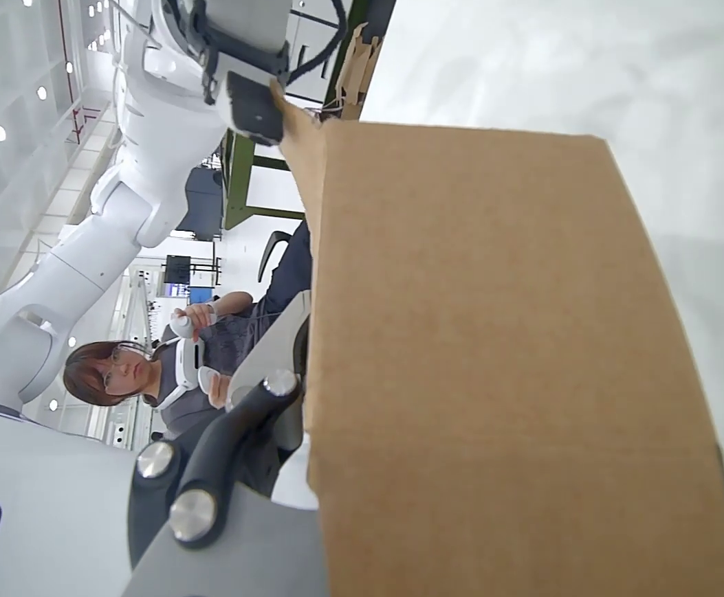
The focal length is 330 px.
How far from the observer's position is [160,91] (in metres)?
0.256

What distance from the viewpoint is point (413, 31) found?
1.361ft

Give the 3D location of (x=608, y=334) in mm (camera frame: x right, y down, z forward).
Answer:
(51, 7, 69)

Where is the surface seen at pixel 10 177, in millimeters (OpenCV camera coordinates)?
(-5388, -1859, 4118)

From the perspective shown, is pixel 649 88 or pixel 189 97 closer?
pixel 649 88

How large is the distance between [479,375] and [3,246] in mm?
6578

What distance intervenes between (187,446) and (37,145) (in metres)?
7.499

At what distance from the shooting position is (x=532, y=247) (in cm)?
7.7

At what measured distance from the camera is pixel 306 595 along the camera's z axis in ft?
0.159

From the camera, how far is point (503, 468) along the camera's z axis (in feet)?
0.186

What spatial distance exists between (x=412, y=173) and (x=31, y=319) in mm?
547

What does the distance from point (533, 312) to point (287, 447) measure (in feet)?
0.206

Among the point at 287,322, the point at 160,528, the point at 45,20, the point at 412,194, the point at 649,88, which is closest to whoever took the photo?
the point at 160,528

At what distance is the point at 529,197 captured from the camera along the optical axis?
8.3cm

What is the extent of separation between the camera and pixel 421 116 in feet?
1.358

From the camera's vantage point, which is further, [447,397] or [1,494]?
[1,494]

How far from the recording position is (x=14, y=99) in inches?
153.03

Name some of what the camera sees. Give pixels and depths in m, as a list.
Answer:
- broad panel [506,389]: 0.062 m
